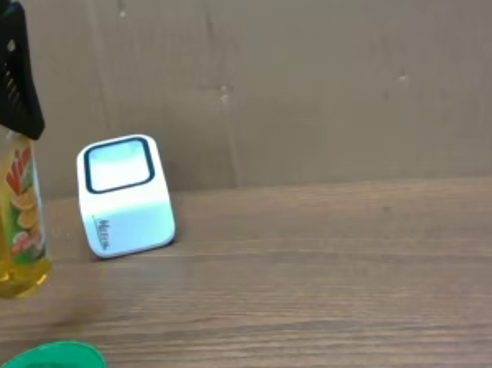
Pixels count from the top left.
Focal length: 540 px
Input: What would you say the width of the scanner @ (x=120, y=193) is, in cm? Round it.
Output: 9 cm.
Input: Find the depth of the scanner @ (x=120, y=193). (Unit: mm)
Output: 535 mm.
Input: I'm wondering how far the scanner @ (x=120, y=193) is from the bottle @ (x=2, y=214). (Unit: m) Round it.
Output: 0.20 m.
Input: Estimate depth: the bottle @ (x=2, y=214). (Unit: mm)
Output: 344 mm.
